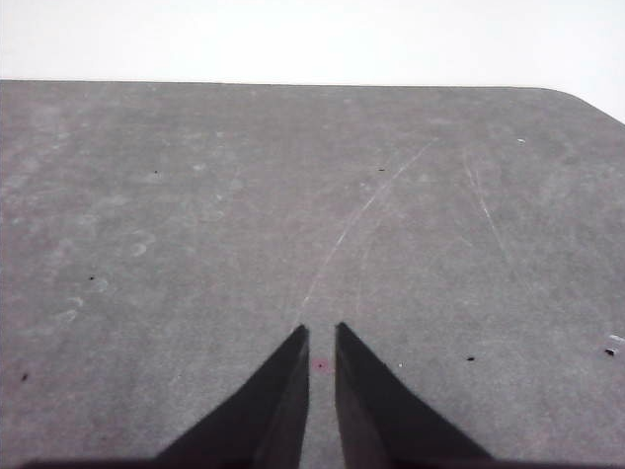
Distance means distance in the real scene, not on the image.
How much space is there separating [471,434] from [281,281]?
0.498 ft

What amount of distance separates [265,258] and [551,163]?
1.185 feet

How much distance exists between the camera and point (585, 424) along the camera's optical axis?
23.5 centimetres

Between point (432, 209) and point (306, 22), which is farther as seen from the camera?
point (306, 22)

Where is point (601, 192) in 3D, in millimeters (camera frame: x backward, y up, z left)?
(-452, 43, -296)

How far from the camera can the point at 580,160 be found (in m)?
0.513

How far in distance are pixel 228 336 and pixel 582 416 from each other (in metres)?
0.202

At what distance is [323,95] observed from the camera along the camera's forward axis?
0.660 meters

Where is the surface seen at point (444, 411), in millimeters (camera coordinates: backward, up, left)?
(-237, -94, -70)

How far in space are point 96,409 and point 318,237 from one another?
0.195m

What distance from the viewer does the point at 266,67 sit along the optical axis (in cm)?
67.0

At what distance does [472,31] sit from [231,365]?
0.623 m

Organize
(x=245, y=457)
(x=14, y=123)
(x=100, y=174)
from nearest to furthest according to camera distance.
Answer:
(x=245, y=457), (x=100, y=174), (x=14, y=123)

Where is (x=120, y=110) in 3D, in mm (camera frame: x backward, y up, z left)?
(-566, 157, 241)

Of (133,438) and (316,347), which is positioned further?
(316,347)

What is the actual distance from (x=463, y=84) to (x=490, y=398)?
0.588 meters

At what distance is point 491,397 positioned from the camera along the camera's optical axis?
24.6cm

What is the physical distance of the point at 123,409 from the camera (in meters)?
0.230

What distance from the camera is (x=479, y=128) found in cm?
57.8

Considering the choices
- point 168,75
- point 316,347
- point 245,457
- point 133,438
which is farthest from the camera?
point 168,75

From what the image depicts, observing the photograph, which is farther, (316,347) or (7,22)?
(7,22)

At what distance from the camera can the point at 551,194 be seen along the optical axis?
44.3cm

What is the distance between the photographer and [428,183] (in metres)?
0.447
